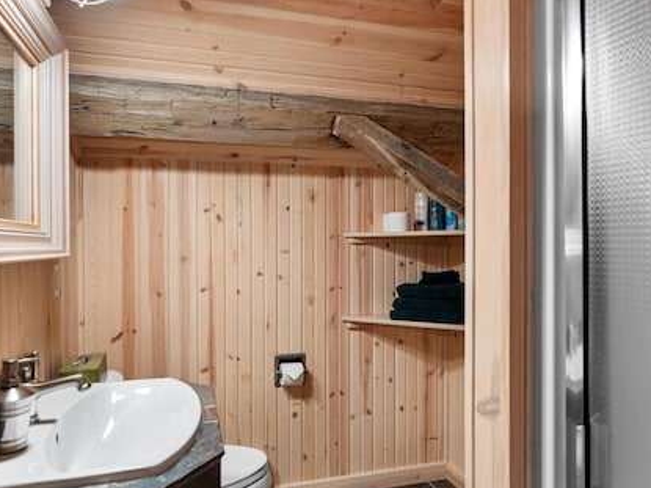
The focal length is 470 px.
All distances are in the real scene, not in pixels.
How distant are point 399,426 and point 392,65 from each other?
1.95 meters

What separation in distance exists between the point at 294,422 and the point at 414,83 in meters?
1.85

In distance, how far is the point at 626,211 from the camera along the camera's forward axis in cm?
69

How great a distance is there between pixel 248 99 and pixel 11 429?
1.44m

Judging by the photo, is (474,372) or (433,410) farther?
(433,410)

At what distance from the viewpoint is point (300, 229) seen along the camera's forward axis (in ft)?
8.27

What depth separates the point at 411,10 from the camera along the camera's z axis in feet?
6.03

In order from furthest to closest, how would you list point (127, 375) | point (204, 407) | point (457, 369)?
point (457, 369) → point (127, 375) → point (204, 407)

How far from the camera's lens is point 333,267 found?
102 inches

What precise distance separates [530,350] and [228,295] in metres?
1.82

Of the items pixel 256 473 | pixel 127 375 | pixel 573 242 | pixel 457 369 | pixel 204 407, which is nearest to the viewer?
pixel 573 242

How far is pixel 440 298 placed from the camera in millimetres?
2376

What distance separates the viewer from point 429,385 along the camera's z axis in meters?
2.75

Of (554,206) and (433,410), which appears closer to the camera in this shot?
(554,206)

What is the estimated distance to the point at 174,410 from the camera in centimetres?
139

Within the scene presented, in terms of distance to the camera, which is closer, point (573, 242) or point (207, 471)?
point (573, 242)

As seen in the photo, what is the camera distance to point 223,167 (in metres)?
2.39

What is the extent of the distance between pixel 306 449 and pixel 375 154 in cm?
163

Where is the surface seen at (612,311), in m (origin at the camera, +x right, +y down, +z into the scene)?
(0.43, 0.10, 0.71)

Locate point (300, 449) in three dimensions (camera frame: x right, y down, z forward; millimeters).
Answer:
(-140, 1124, 2544)

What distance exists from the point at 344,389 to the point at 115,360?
1211mm

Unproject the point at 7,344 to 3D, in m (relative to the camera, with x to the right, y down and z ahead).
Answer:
(-0.94, 0.30, 1.36)

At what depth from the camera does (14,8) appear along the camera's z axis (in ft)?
3.62
